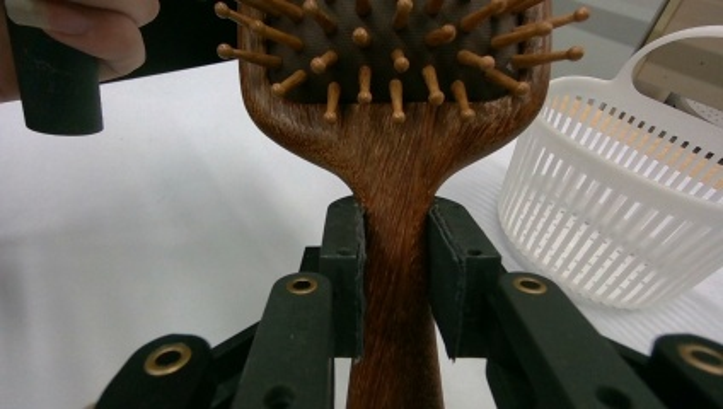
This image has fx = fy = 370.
**Question:** What's the front-to-back distance from pixel 43,31 to pixel 202,169, relative to the camera, in m?
**Answer:** approx. 0.171m

**Question:** Is pixel 72,234 located more distant from the camera compared to pixel 345,169? True or false?
**Answer:** true

**Question:** Find the depth of pixel 428,111. [m]
**Answer:** approx. 0.084m

**Question:** How far into the scene is pixel 283,28, counting from the camera, in m?
**Answer:** approx. 0.084m

**Question:** How far off is pixel 444,24 from whoever took this picture, in m?
**Answer:** approx. 0.082m

**Question:** Between pixel 72,234 and pixel 283,28, what's the distance, in m?
**Answer:** approx. 0.250m

